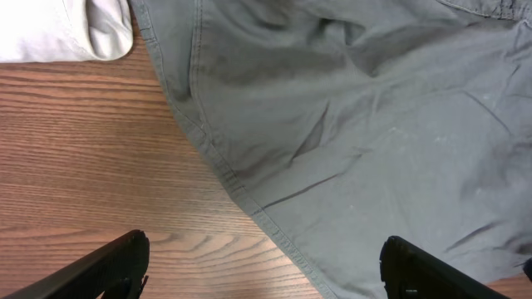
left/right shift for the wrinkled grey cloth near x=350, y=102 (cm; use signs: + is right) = +7.9
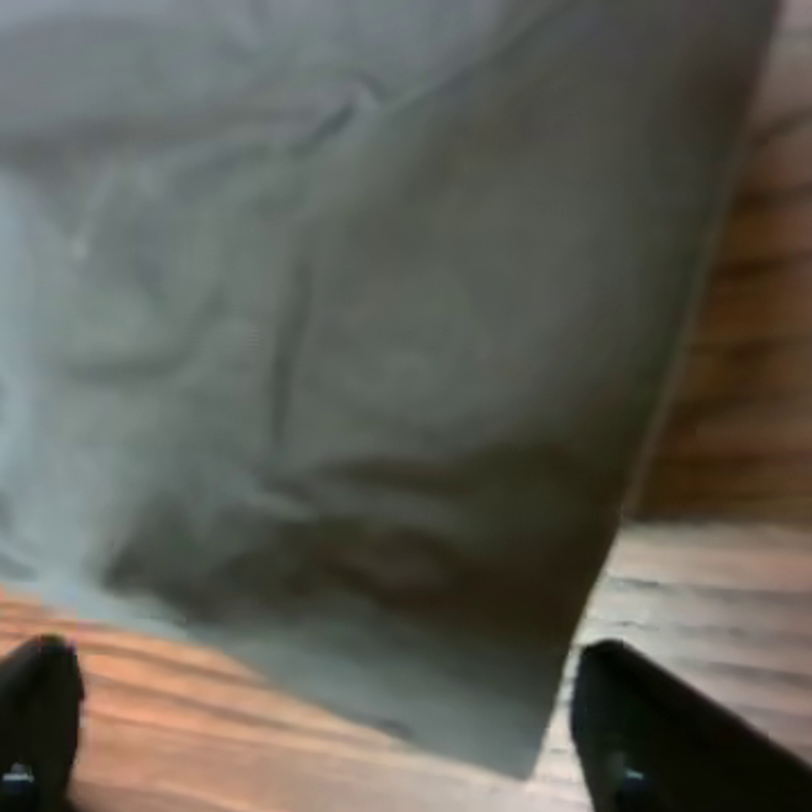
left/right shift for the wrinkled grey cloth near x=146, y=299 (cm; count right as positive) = -3.0
